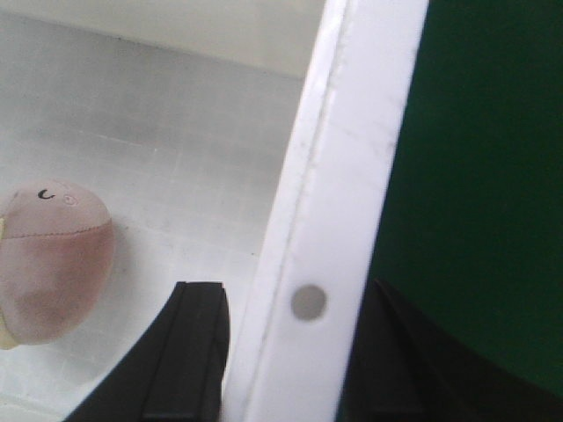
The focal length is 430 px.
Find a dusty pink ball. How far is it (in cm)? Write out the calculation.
Pixel: (53, 263)
Endpoints: (57, 182), (57, 338)
Apparent size = 338 - 182 = 156 px
Real size: about 9.3 cm
Distance = focal length * real size / apparent size = 430 * 9.3 / 156 = 25.6 cm
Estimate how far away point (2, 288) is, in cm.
23.2
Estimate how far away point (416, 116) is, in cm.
37.4
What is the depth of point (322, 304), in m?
0.078
